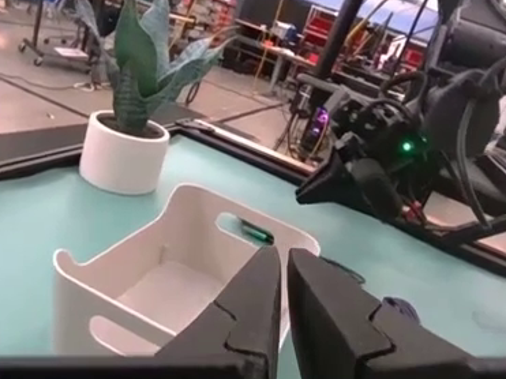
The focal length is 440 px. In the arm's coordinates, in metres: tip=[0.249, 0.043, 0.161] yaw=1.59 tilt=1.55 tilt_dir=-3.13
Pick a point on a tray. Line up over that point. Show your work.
Tray: at (169, 266)
Going straight down, the gripper lands: below the picture
Error right in the picture ≈ -0.028 m
Error up in the picture ≈ 0.280 m
Picture right, in the arm's axes = (cos(yaw), sin(yaw)) = (cos(1.59), sin(1.59)) = (-0.019, 1.000)
Picture up, in the arm's axes = (-sin(yaw), cos(yaw)) = (-1.000, -0.019)
Move = error right × picture right + error up × picture up = -0.028 × (-0.019, 1.000) + 0.280 × (-1.000, -0.019) = (-0.279, -0.033) m
Target = tip + move = (0.249, 0.043) + (-0.279, -0.033) = (-0.030, 0.010) m
Distance to move = √((-0.279)² + (-0.033)²) = 0.281 m
Lined up to begin with (within 0.02 m)? 0.281 ≥ 0.02, so no
